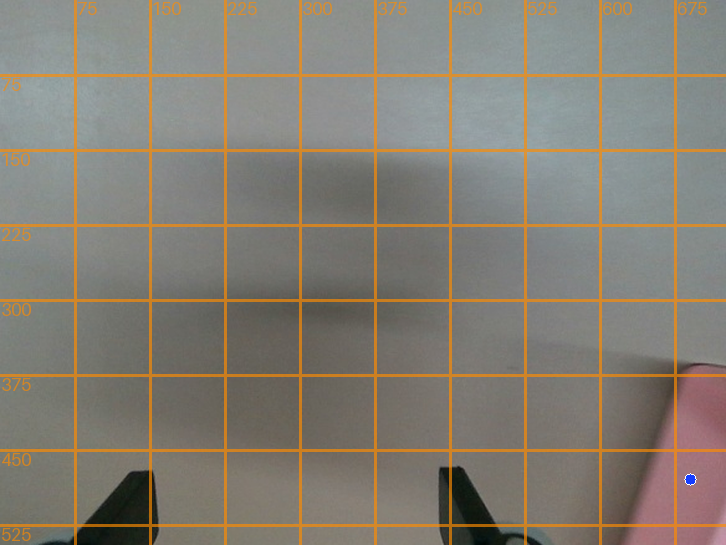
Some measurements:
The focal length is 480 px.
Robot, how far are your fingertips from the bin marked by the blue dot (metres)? 0.296
